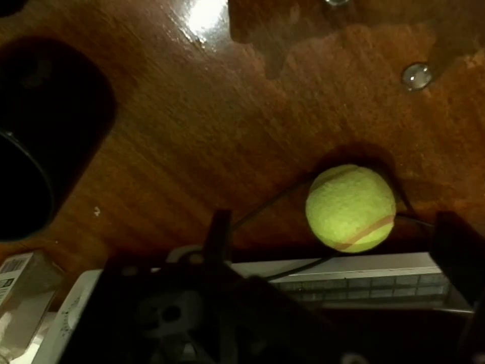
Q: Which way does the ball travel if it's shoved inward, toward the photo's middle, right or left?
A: left
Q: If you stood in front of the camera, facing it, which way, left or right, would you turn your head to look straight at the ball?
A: left
